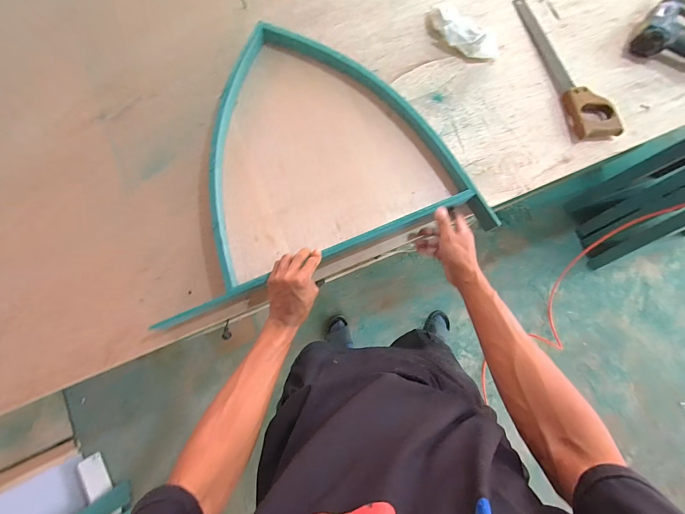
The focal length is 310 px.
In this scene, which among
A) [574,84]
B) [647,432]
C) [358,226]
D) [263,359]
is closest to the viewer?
[263,359]

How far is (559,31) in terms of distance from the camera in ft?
2.291

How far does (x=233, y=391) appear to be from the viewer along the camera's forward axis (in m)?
0.405

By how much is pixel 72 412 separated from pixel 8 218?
1.088 m

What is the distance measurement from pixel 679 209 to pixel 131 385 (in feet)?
7.298

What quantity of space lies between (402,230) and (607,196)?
1.178 meters

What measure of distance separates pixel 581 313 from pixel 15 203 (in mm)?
1940

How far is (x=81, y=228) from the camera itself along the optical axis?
1.921 feet

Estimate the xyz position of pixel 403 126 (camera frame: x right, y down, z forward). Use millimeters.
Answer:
(124, -266, 626)

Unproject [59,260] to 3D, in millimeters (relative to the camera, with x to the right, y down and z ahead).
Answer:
(-537, 6, 580)

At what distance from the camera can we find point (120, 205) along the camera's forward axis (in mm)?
591

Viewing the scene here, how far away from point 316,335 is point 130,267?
34.01 inches

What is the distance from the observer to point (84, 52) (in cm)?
63.1

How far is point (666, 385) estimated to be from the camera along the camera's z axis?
4.391 feet

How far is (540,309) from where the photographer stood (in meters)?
1.412

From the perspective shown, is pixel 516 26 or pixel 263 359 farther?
pixel 516 26

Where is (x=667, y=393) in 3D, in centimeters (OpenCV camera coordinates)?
(140.9, 59.3, 132.9)

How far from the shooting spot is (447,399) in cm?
39.9

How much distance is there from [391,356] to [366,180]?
0.337 m

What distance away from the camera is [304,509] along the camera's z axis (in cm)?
24.1

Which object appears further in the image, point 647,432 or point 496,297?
point 647,432

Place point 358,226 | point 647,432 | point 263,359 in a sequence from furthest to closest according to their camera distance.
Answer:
point 647,432, point 358,226, point 263,359
